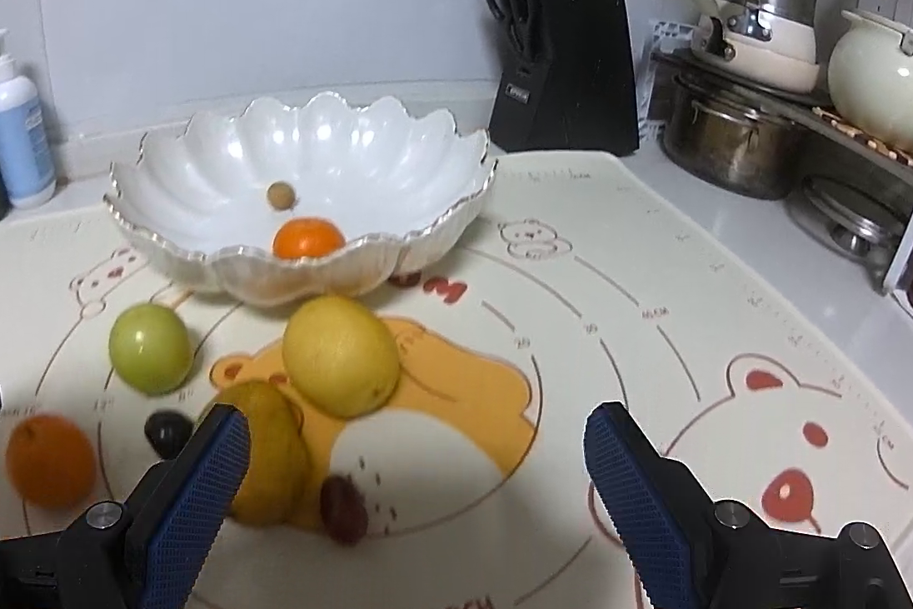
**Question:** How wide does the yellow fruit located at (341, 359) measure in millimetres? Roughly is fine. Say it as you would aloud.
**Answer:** fifty-eight millimetres

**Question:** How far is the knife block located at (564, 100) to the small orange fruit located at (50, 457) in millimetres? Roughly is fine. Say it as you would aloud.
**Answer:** five hundred twenty-three millimetres

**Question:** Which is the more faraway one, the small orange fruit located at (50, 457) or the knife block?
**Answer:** the knife block

